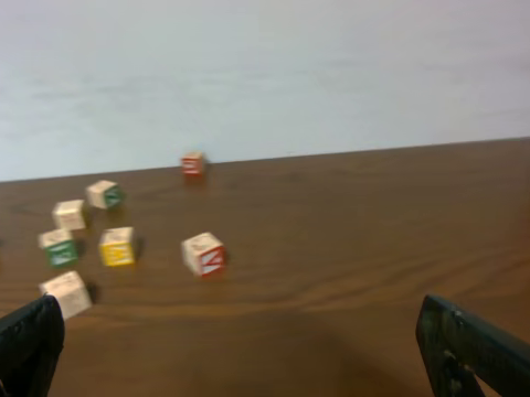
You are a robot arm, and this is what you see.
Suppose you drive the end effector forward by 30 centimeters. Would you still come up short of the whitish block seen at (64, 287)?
No

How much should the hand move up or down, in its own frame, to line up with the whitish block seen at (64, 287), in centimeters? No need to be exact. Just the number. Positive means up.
-14

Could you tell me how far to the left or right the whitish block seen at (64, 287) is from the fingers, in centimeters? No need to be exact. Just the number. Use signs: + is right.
-16

